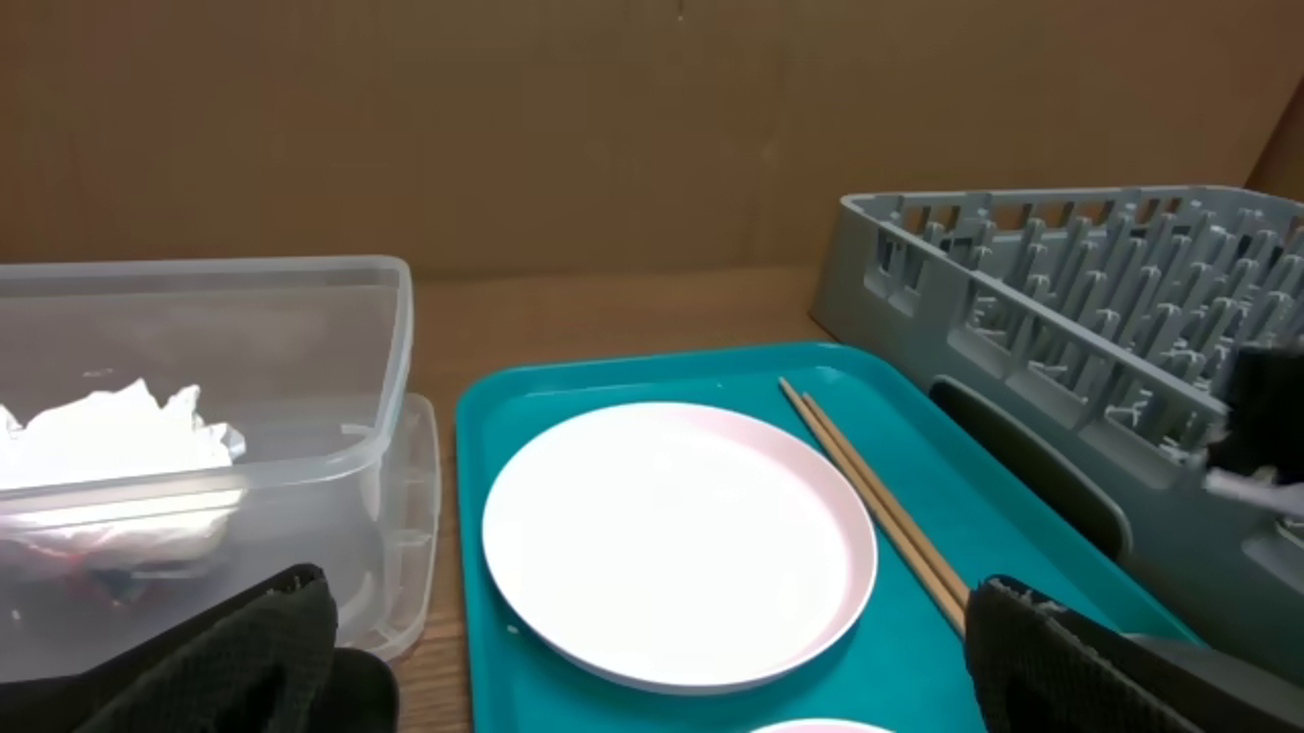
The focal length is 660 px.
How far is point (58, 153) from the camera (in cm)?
47.7
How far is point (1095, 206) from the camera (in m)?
0.638
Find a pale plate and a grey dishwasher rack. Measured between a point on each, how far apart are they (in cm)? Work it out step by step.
Pale plate: pixel (679, 540), depth ≈ 33.0 cm
Grey dishwasher rack: pixel (1060, 265), depth ≈ 57.7 cm
Offset across the image ≈ 38.7 cm
Depth offset = 57.7 − 33.0 = 24.7 cm
Distance = √(offset across the image² + depth offset²) = √(38.7² + 24.7²) = 45.9 cm
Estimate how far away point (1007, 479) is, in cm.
37.2
